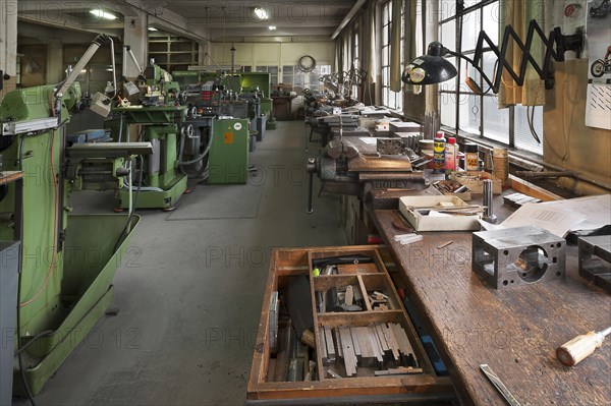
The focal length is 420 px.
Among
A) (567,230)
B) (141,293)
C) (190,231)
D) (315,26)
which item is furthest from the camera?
(315,26)

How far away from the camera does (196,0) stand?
8.80 metres

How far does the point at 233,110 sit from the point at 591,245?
557cm

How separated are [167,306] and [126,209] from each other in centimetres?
191

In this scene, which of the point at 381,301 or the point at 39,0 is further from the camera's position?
the point at 39,0

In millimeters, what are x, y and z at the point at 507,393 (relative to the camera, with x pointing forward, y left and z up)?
(659, -314, -296)

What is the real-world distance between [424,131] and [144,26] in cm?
689

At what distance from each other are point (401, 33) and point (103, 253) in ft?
16.3

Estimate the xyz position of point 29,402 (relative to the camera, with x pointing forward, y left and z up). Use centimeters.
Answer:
(160, 104, -75)

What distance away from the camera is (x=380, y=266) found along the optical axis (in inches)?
57.8

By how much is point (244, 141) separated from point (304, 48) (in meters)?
10.2

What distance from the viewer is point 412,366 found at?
1044 millimetres

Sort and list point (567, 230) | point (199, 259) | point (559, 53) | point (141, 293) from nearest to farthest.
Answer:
1. point (567, 230)
2. point (559, 53)
3. point (141, 293)
4. point (199, 259)

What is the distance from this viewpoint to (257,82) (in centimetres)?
901

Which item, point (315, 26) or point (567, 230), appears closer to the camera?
point (567, 230)

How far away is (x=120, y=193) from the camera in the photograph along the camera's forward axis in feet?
12.8

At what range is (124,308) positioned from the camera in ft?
7.55

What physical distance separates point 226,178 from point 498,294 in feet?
14.2

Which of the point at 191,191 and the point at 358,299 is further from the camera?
the point at 191,191

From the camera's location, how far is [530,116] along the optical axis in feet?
7.35

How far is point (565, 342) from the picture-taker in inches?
30.7

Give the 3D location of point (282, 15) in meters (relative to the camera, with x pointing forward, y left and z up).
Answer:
(10.80, 0.58, 4.78)

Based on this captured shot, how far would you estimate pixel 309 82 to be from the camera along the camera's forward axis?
1416 centimetres
